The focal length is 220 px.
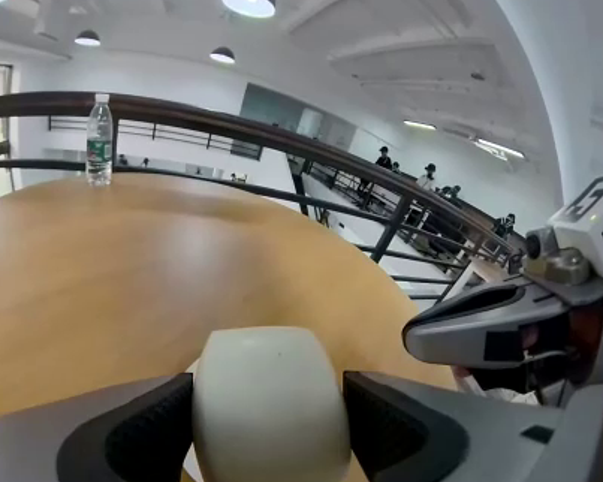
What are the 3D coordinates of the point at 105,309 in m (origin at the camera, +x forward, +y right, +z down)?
(0.188, -0.217, 0.073)

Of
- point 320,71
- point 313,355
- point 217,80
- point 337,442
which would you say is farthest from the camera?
point 320,71

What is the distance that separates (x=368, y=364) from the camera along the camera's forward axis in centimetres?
27.6

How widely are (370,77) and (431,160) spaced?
9.942 feet

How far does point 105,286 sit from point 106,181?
402mm

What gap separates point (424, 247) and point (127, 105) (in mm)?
4466

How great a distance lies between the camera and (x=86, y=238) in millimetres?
263

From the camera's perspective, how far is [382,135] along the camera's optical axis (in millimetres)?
7126

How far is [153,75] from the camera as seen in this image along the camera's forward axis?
13.475 feet

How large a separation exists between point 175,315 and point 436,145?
8148 mm

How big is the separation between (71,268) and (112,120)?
0.561 meters

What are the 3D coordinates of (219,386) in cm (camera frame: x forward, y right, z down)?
(6.1, -2.6, 4.8)

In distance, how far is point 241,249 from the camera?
1.345 ft

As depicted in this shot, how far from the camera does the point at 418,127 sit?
6857 mm

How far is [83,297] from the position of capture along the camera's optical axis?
18.4cm

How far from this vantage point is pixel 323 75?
5.611 meters

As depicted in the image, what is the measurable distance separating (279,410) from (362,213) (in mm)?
1085

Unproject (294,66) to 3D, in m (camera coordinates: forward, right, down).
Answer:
(5.246, -0.061, -4.602)

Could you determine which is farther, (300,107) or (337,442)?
(300,107)

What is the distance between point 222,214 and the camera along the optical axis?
511mm

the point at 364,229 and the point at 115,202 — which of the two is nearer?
the point at 115,202

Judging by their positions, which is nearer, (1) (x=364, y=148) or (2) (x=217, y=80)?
(2) (x=217, y=80)

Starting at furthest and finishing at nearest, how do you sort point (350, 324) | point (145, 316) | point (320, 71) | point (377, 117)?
1. point (377, 117)
2. point (320, 71)
3. point (350, 324)
4. point (145, 316)
